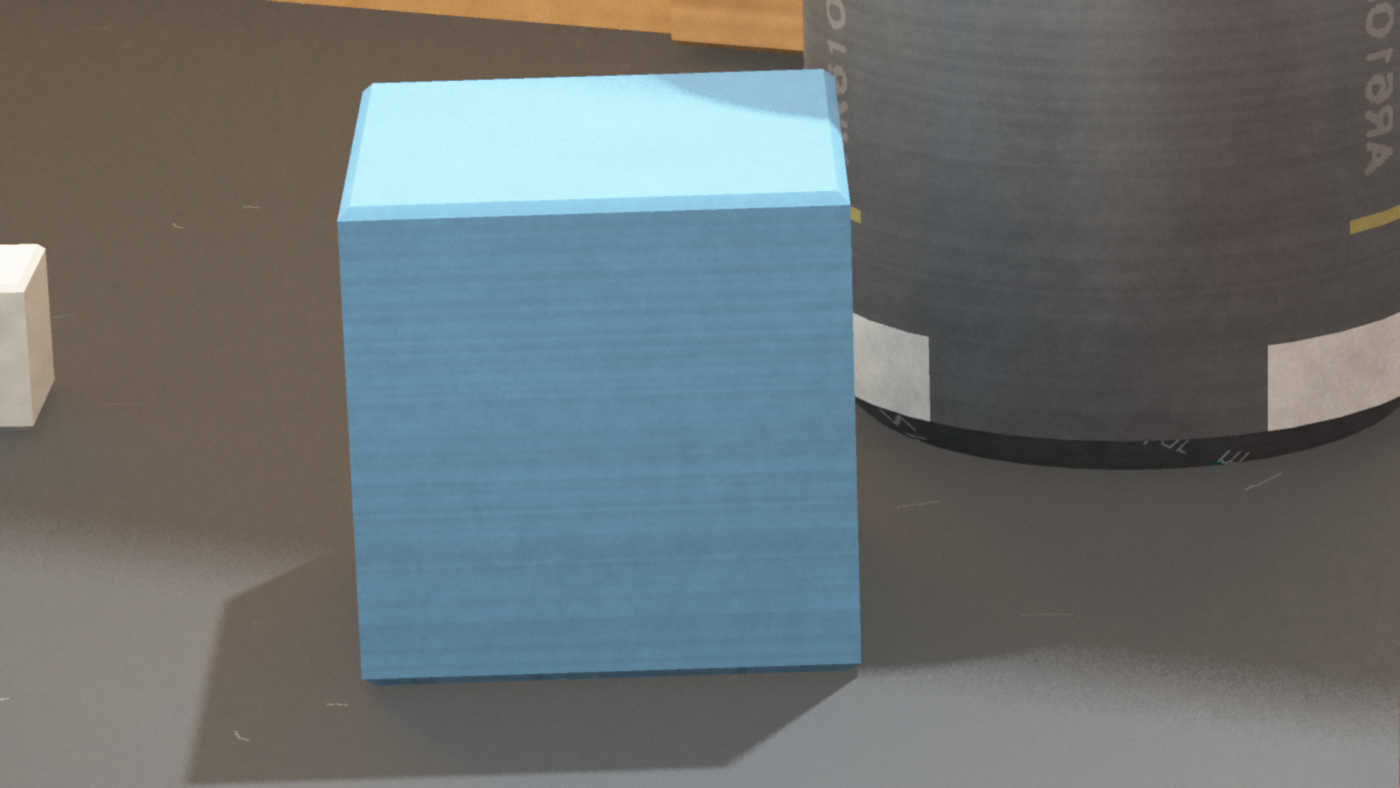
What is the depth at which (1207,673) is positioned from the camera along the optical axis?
2.151 ft

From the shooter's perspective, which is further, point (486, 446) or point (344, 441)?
point (344, 441)

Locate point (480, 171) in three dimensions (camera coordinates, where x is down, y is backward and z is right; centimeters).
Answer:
(-2.6, -65.5, -2.6)

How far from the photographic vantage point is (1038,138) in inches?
27.97

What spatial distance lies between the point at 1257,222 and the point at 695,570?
0.103m

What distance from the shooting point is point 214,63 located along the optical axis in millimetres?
952

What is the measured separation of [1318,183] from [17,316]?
0.178 metres

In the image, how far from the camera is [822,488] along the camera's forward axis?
652 mm

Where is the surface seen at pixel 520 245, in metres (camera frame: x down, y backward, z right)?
(-0.017, -0.642, -0.021)

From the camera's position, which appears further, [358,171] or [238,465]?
[238,465]

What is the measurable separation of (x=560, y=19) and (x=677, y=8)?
0.113ft

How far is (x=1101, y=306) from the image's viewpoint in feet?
2.347

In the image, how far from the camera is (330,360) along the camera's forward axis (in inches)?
30.93

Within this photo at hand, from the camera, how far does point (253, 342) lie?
795mm

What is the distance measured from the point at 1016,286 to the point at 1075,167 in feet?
0.060

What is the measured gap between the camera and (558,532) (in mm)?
653

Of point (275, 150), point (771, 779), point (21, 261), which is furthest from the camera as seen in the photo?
point (275, 150)
